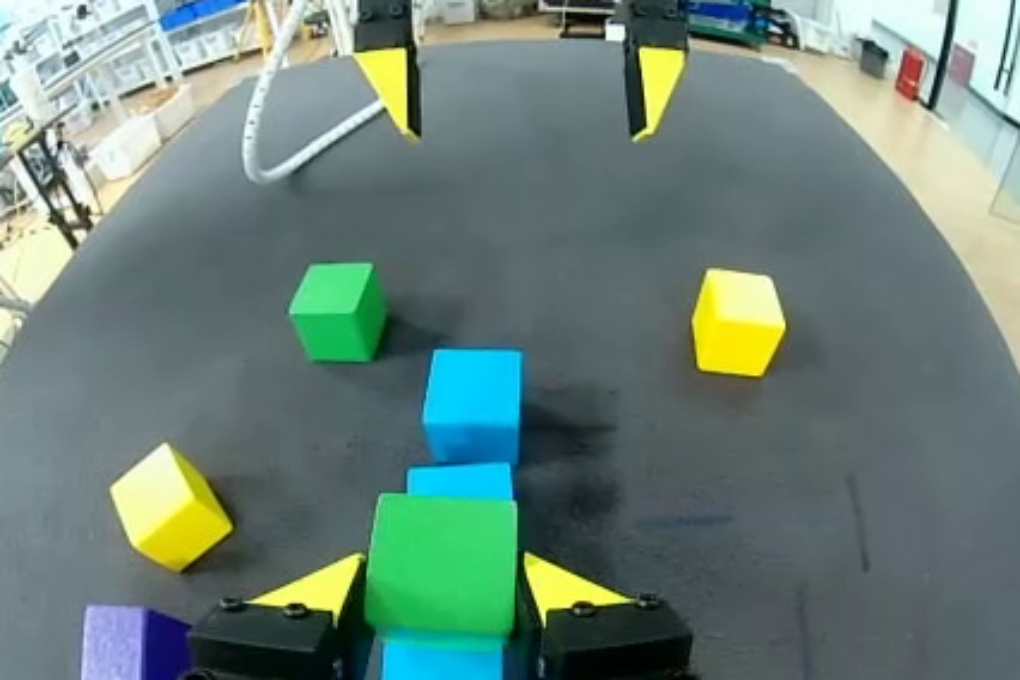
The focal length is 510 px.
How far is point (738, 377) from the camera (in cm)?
18.6
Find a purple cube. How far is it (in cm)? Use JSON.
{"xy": [132, 645], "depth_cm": 11.5}
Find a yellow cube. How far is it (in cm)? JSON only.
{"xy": [173, 515], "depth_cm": 14.5}
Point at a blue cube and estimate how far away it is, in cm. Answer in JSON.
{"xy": [472, 413], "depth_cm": 15.7}
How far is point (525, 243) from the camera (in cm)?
24.9
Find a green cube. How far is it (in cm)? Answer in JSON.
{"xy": [439, 551], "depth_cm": 10.0}
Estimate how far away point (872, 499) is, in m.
0.143
